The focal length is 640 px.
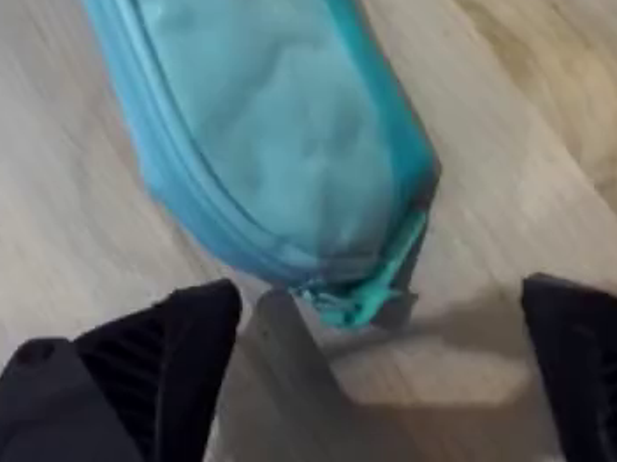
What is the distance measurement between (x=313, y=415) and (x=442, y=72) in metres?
0.131

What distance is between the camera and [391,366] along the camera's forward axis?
0.225 m

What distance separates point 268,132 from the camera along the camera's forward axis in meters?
0.166

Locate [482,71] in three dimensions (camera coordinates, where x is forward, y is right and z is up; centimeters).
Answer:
(22.0, 6.0, 5.6)

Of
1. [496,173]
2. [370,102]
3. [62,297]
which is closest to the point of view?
[370,102]

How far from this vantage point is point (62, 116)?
0.272m

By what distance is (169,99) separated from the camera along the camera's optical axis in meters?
0.153

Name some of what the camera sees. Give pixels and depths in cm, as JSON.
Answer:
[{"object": "bag", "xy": [255, 118], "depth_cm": 16.4}]

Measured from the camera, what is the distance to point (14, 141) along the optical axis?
279 mm

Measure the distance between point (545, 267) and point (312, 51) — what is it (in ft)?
0.341

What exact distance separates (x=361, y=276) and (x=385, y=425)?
0.210 feet

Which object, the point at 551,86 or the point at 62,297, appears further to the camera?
the point at 62,297

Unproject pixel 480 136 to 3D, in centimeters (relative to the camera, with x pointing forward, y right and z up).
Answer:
(21.9, 6.0, 3.3)

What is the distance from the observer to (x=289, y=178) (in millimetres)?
168

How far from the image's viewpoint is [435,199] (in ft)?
0.730

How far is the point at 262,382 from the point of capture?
24.0 centimetres

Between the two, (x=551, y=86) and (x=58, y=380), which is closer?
(x=58, y=380)

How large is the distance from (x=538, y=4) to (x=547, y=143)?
0.048 meters
